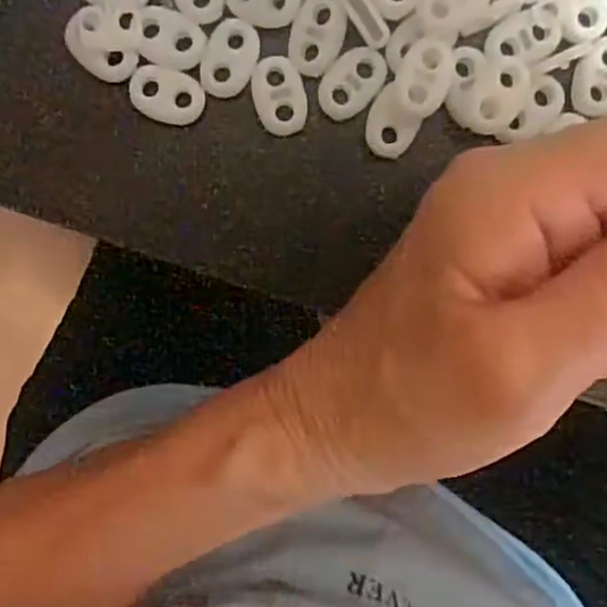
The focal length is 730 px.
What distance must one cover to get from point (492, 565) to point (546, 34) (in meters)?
0.221

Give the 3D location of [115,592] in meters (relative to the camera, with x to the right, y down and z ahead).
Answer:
(-0.058, 0.090, 0.218)

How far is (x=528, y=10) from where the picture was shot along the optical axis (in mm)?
218

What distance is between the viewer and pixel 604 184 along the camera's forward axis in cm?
15.5

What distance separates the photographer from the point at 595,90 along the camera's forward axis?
0.730 ft

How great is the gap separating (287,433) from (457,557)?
0.551ft

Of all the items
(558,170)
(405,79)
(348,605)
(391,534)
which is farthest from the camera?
(391,534)

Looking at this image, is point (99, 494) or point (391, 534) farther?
point (391, 534)

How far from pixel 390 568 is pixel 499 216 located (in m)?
0.180

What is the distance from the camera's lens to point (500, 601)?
310 mm

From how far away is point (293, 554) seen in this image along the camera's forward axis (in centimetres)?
28.2

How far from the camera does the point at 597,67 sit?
0.221 m

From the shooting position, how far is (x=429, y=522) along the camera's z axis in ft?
1.048

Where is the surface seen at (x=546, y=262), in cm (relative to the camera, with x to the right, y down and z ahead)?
(5.1, -0.8, 15.7)

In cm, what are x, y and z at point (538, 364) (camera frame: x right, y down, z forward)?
(4.7, 1.2, 14.7)

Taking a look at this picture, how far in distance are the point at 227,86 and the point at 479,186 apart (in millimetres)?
95

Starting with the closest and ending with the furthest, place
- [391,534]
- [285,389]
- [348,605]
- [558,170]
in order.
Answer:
[558,170] < [285,389] < [348,605] < [391,534]

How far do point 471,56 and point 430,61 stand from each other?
15mm

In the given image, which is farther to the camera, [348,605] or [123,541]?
[348,605]

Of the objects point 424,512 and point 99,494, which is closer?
point 99,494

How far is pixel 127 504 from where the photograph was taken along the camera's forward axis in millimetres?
231

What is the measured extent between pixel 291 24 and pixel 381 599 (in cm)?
20.4

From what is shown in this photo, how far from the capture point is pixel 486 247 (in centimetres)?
15.4
